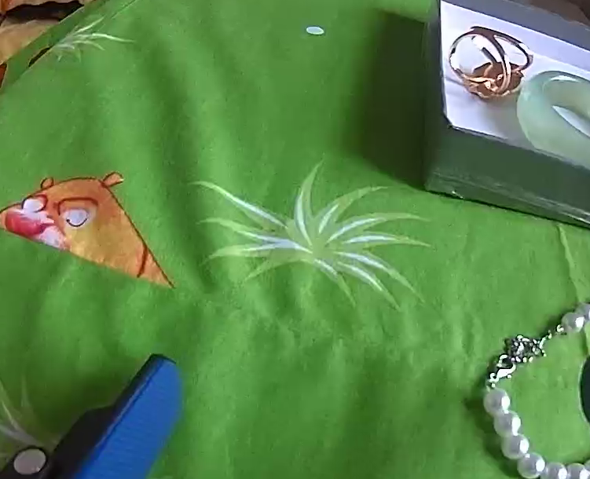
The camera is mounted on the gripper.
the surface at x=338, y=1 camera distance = 29.3 cm
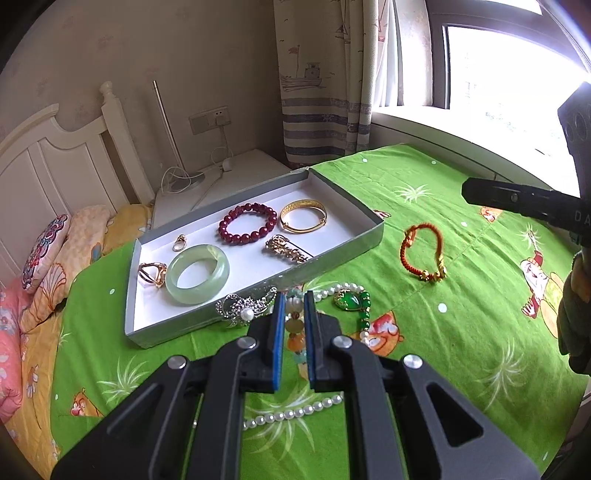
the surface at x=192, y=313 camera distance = 17.8 cm
